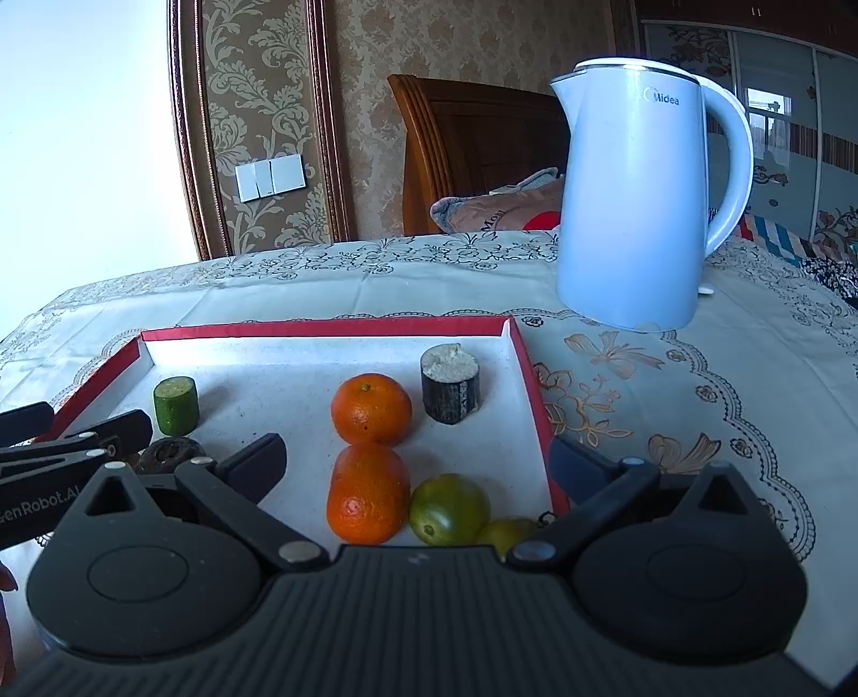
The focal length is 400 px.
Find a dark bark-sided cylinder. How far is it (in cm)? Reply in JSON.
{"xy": [451, 384], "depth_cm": 21.6}
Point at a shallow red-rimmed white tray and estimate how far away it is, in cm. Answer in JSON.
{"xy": [333, 328], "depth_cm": 28.4}
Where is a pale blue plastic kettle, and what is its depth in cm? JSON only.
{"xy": [644, 204], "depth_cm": 27.3}
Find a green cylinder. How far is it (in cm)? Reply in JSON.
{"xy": [176, 405], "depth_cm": 22.3}
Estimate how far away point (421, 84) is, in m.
1.06
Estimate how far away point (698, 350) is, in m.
0.27
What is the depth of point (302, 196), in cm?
94.9
